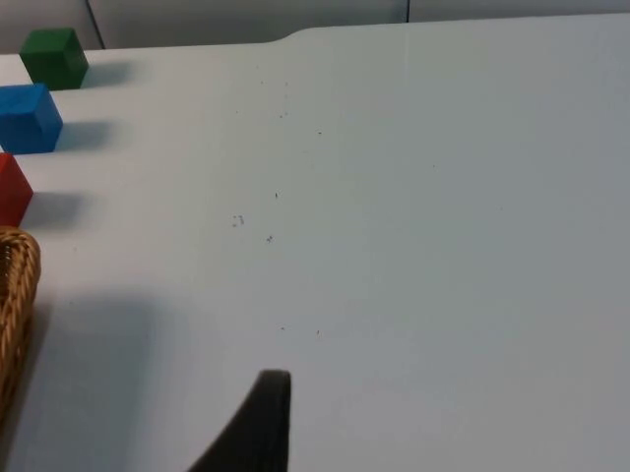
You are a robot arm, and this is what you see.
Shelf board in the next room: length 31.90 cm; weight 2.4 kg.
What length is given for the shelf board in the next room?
31.90 cm

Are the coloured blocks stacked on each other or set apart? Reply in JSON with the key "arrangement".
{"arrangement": "set apart"}

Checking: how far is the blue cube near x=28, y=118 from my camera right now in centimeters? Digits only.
59

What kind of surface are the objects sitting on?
A pale, smooth tabletop with small dark specks

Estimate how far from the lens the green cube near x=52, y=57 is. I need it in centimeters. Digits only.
66

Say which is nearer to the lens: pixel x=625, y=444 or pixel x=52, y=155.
pixel x=625, y=444

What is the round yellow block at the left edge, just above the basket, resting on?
The block just above the basket is red and has straight edges, not round and yellow, and it rests on the table.

